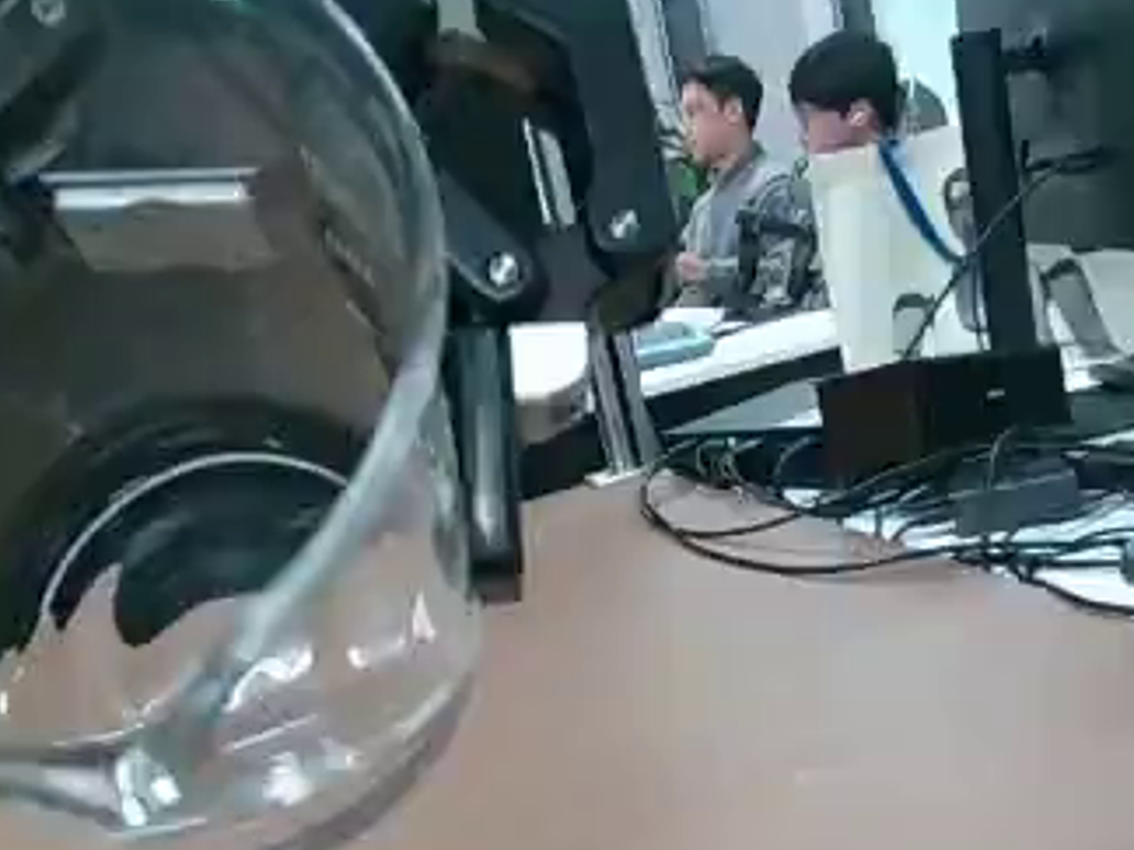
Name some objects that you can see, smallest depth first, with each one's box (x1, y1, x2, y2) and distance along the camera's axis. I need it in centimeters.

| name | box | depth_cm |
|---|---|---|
| black power adapter | [948, 458, 1085, 539] | 89.7 |
| black box | [819, 346, 1071, 486] | 98.1 |

